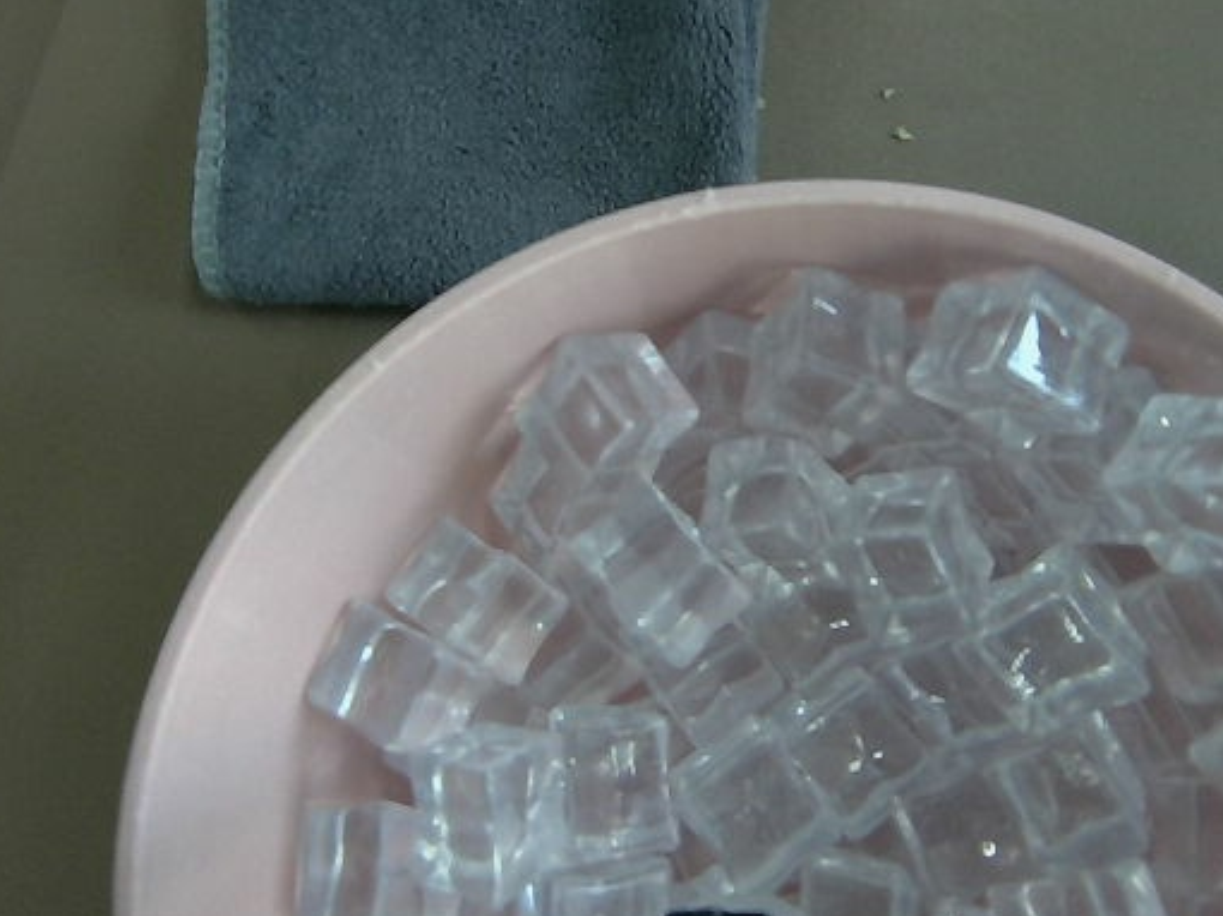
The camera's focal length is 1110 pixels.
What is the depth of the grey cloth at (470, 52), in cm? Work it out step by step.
Physical size ~ 12.5 cm
Opposite edges: (209, 52), (758, 52)
Apparent size = 758 - 209 = 549 px
Distance from the camera = focal length * physical size / apparent size = 1110 * 12.5 / 549 = 25.3 cm
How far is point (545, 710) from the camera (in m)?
0.206
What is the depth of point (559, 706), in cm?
20.6
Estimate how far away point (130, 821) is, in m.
0.156
